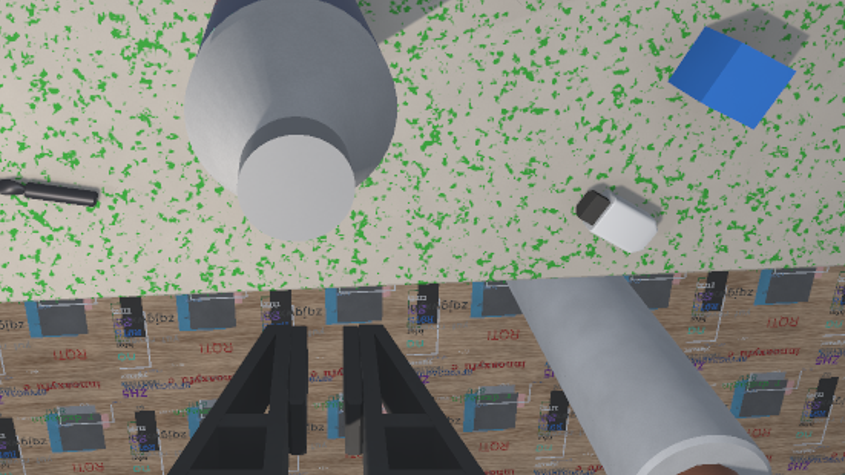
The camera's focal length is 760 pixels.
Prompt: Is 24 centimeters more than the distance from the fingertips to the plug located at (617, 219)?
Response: No.

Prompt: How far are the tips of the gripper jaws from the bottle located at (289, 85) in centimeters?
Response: The fingertips are 10.4 centimeters from the bottle located at (289, 85).

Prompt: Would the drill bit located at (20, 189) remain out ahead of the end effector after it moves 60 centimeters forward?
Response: No.

